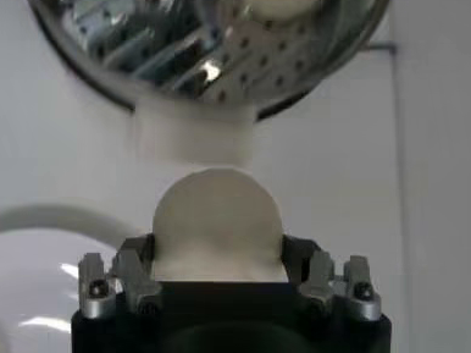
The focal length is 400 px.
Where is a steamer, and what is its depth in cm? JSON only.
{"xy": [170, 15], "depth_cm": 34.5}
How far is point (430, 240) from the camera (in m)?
0.46
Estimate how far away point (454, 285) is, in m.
0.42
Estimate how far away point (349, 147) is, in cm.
50.9
